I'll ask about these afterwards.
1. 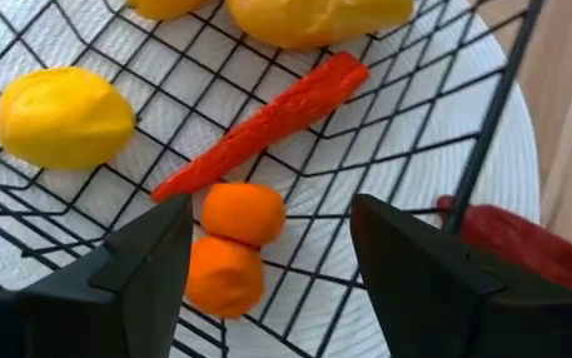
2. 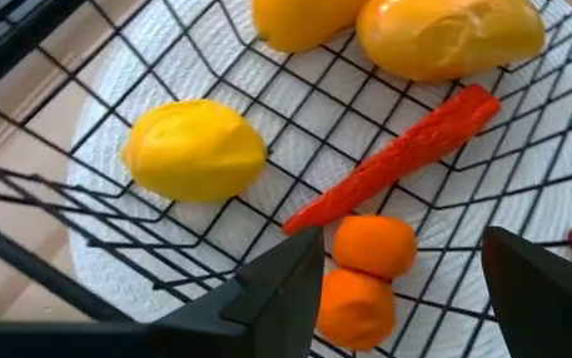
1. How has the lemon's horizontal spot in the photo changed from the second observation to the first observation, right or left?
left
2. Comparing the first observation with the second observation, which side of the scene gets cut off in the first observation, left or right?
left
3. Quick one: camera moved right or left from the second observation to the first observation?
right
